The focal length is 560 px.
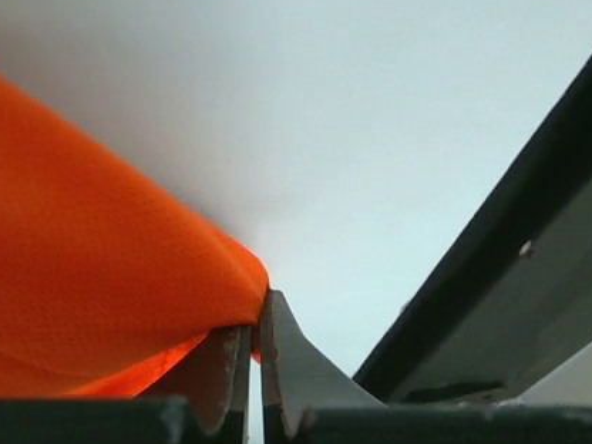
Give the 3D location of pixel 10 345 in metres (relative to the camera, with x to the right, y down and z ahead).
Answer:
(-0.066, 0.028, 0.122)

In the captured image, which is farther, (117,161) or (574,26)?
(574,26)

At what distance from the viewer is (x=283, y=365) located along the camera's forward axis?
0.093 m

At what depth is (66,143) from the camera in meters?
0.104

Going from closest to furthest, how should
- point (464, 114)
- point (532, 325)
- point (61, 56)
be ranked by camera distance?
point (61, 56) < point (464, 114) < point (532, 325)

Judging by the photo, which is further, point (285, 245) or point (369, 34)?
point (285, 245)

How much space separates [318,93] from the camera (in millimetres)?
132

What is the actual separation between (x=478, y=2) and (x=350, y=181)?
5.6 centimetres

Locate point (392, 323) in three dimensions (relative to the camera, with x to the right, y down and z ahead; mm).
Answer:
(41, 44, 241)

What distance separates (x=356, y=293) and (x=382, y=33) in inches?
4.41

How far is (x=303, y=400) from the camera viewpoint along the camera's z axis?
0.077 metres

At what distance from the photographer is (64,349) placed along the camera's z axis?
0.124 metres

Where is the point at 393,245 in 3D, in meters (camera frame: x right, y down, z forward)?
(0.033, 0.008, 0.194)

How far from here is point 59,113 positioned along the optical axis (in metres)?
0.113

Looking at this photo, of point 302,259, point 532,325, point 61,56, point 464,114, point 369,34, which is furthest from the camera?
point 532,325

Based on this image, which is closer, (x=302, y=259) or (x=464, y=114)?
(x=464, y=114)

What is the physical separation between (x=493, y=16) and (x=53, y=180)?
4.11 inches

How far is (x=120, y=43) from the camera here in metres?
0.106

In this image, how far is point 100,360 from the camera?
12.6 centimetres

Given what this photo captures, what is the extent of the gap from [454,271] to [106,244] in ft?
0.482

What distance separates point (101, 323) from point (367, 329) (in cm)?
14.1

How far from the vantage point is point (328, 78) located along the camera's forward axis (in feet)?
0.426

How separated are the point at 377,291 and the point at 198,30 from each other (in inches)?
5.28
